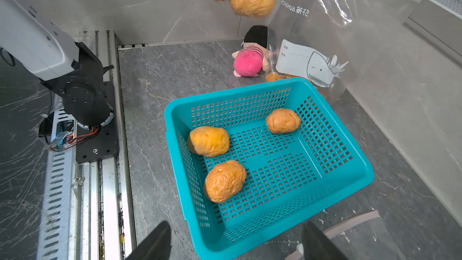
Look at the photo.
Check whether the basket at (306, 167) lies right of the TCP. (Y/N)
Y
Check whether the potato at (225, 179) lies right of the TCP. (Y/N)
N
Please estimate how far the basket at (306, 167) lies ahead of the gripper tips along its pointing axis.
About 28.3 centimeters
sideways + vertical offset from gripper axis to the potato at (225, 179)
2.9 centimeters left; 13.2 centimeters down
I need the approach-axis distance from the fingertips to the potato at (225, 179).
About 18.7 centimeters
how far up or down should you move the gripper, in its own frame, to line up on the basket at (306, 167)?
18.1 centimeters down
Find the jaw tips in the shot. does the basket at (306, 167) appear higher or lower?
Higher
